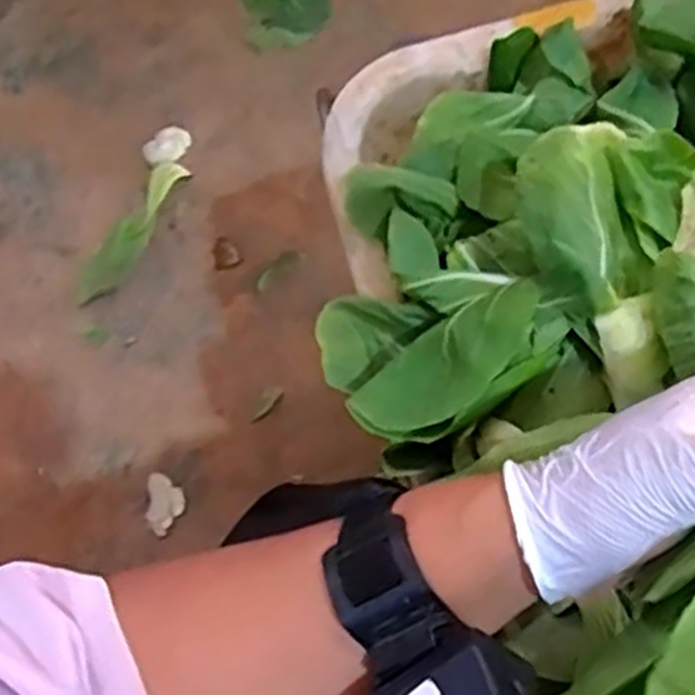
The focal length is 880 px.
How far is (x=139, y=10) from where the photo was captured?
3.537ft

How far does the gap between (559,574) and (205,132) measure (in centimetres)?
80.9

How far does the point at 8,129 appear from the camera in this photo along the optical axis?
101.8cm

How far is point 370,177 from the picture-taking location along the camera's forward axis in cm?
49.8

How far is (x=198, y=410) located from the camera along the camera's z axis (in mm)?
871

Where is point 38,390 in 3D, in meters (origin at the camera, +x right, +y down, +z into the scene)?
(-0.297, 0.047, 0.895)

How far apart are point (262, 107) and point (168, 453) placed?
398mm

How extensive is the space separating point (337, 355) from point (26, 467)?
498 millimetres

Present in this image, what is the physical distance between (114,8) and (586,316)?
83.8cm

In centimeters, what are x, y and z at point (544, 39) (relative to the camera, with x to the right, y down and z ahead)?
(12.3, -18.5, 55.3)

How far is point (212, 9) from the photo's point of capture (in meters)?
1.060

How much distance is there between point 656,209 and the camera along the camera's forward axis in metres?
0.420

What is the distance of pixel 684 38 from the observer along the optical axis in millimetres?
495

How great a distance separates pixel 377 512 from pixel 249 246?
643mm

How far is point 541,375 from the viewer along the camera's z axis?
1.403 ft

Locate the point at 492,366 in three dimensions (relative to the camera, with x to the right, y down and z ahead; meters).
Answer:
(0.071, 0.010, 0.420)

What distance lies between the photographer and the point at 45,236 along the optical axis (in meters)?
0.957
